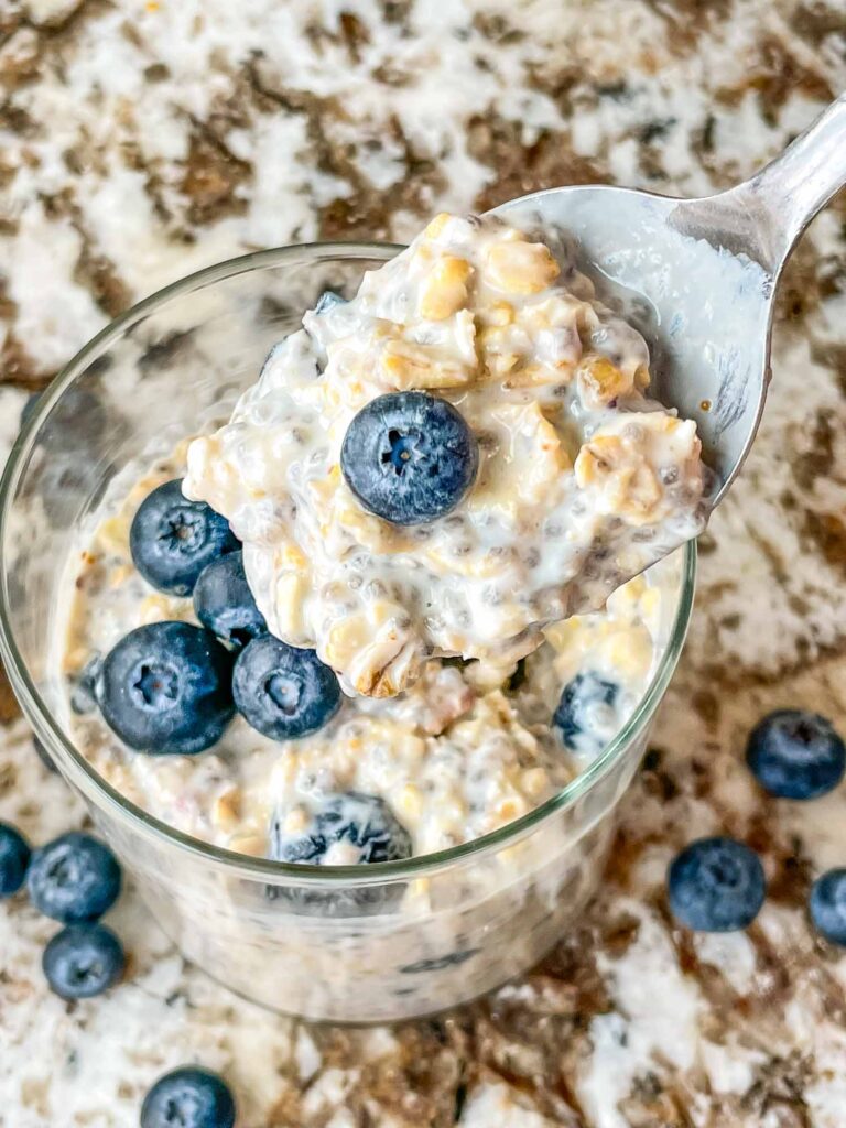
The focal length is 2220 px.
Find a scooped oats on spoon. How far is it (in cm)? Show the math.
Position in the image: (451, 458)
Endpoints: (247, 566), (649, 359)
Span in the image = √((649 − 247)² + (566 − 359)²) = 452 px
True span ≈ 5.3 cm
Depth = focal length × true span / span in the image = 2220 × 5.3 / 452 = 26.0 cm
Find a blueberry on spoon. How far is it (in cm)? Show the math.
Position in the image: (410, 457)
Endpoints: (344, 436), (475, 477)
Span in the image = √((475 − 344)² + (477 − 436)²) = 137 px
True span ≈ 1.5 cm
Depth = focal length × true span / span in the image = 2220 × 1.5 / 137 = 24.3 cm
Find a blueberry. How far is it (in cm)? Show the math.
Position in the image: (342, 846)
Endpoints: (271, 897), (397, 820)
Span in the image = √((397 − 271)² + (897 − 820)²) = 148 px
True span ≈ 1.8 cm
Depth = focal length × true span / span in the image = 2220 × 1.8 / 148 = 27.0 cm
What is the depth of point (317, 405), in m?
0.267
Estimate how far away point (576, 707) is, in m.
0.290
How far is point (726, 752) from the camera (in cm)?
34.5
